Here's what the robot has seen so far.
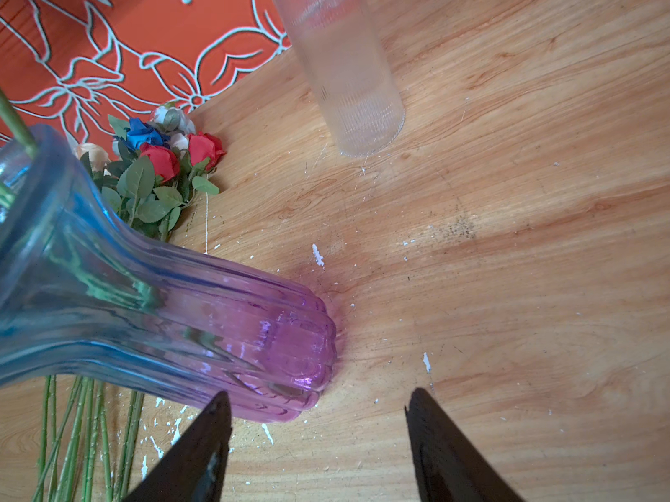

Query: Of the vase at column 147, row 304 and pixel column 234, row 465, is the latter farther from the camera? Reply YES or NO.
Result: YES
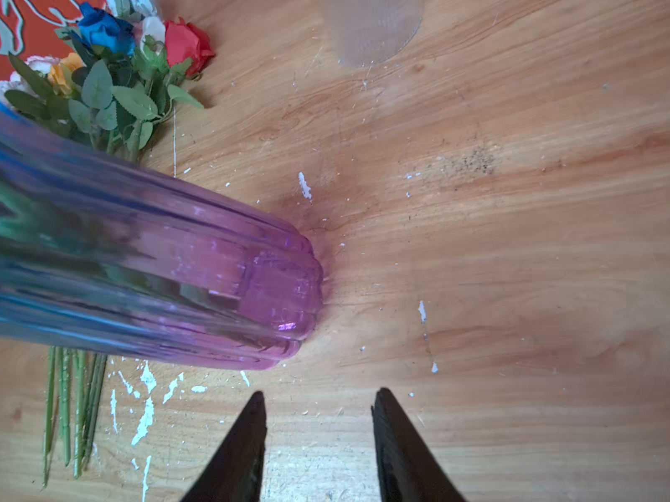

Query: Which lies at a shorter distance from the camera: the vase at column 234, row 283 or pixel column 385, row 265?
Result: The vase at column 234, row 283
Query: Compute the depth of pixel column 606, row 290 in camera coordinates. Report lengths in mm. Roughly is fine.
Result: 164 mm
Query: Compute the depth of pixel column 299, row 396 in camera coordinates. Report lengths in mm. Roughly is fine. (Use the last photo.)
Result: 208 mm
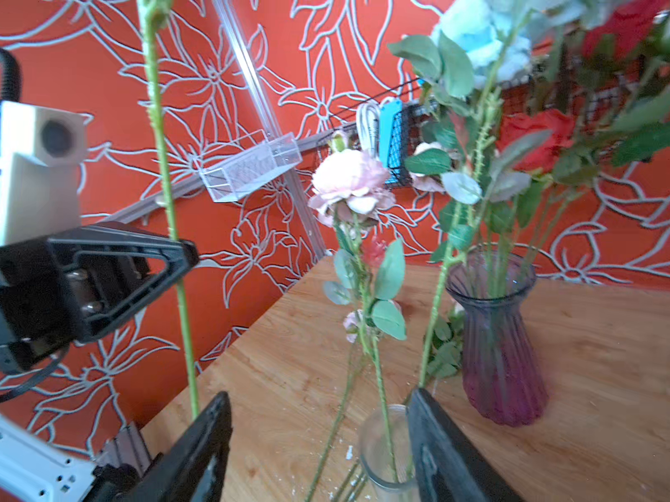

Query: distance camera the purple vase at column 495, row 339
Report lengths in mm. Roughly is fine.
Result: 368 mm
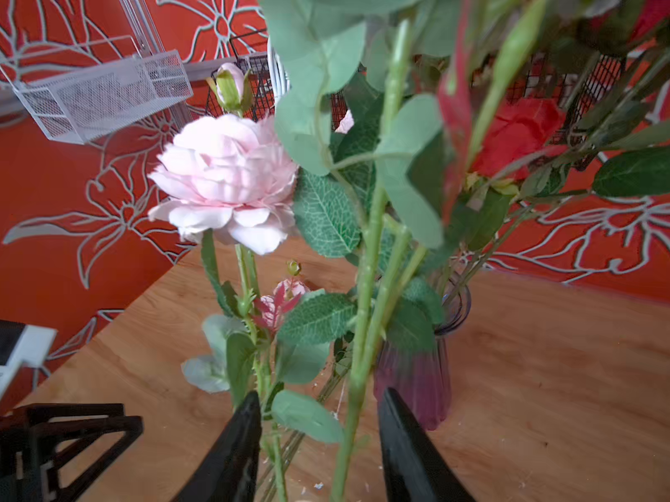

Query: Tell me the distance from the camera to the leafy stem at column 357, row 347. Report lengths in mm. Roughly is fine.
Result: 113 mm
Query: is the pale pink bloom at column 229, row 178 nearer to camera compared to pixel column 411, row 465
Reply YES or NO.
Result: NO
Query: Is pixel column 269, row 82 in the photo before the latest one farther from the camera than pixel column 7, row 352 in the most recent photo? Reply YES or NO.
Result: YES
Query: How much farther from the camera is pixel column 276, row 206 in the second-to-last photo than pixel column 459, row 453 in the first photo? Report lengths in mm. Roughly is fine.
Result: 897 mm
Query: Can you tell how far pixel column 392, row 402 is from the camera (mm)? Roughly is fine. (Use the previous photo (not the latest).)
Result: 505 mm
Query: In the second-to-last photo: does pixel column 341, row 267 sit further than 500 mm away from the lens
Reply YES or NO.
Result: NO
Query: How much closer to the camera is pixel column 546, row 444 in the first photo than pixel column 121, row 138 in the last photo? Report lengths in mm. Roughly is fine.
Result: 453 mm
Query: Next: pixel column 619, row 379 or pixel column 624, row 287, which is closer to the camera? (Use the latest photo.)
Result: Pixel column 619, row 379
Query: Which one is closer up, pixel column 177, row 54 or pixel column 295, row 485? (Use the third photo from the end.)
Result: Pixel column 295, row 485
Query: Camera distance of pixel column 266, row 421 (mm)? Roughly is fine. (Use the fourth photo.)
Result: 161 mm
